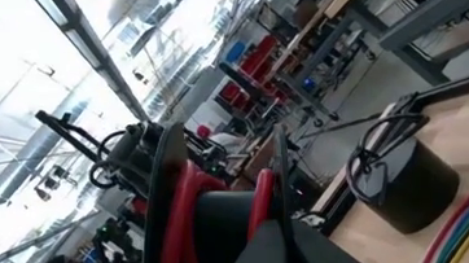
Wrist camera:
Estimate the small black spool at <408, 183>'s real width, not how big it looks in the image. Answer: approximately 9.7 cm
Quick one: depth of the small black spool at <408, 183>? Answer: approximately 48.9 cm
